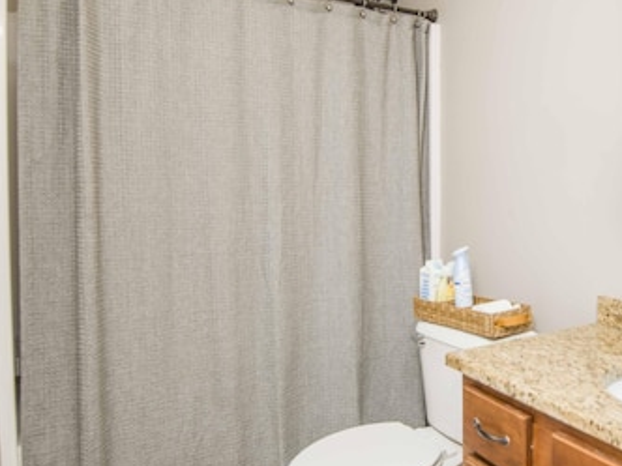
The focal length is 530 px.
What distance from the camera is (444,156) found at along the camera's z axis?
217 cm

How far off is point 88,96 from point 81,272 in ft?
1.76

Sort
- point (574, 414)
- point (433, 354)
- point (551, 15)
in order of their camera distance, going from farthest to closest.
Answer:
1. point (433, 354)
2. point (551, 15)
3. point (574, 414)

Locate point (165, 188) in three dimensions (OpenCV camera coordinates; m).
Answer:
(-0.46, -0.16, 1.88)

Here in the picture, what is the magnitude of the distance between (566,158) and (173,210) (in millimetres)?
1305

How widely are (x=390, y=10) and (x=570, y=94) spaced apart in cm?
89

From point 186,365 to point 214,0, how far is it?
1.25 metres

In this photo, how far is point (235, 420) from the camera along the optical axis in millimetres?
1988

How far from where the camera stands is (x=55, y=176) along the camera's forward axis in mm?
1766

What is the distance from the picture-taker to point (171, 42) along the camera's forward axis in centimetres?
185

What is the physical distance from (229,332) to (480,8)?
151 centimetres

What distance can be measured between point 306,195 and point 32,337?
0.94 metres

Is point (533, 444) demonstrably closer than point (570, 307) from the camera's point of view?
Yes

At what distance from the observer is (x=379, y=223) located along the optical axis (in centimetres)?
213

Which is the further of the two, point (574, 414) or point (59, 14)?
point (59, 14)

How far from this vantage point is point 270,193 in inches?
77.5

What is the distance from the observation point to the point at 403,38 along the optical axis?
210 centimetres

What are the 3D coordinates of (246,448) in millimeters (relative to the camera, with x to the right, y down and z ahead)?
(-206, 762, 2016)

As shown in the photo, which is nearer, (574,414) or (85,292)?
(574,414)

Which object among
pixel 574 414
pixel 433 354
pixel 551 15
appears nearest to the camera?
pixel 574 414

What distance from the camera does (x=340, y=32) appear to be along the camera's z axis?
6.65 ft

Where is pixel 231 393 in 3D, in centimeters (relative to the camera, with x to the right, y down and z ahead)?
(-26, 56, 198)

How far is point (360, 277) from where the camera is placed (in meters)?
2.10
